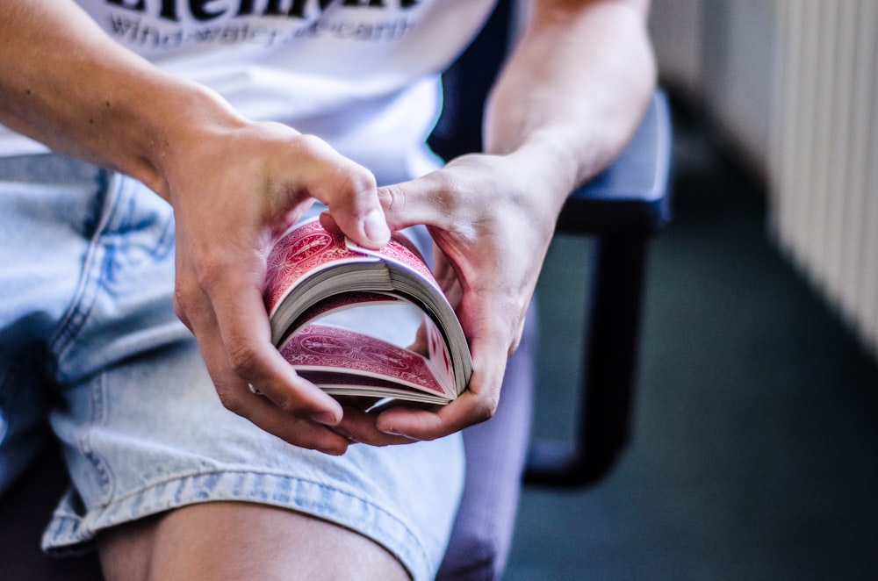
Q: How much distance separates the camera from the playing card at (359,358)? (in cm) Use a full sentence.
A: The photo places the playing card at (359,358) at a depth of 54.1cm.
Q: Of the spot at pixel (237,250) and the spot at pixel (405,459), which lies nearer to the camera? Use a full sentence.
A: Of the spot at pixel (237,250) and the spot at pixel (405,459), nearest the camera position is the spot at pixel (237,250).
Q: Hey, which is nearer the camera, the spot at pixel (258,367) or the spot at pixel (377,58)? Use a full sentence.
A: Between the spot at pixel (258,367) and the spot at pixel (377,58), the one more in the foreground is the spot at pixel (258,367).
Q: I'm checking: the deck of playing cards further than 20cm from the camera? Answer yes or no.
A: yes
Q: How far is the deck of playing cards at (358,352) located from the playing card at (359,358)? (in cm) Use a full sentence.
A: From the deck of playing cards at (358,352) to the playing card at (359,358) it is 1.0cm.
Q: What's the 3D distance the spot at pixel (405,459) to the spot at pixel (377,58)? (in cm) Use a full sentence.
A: From the spot at pixel (405,459) to the spot at pixel (377,58) it is 23.4cm.
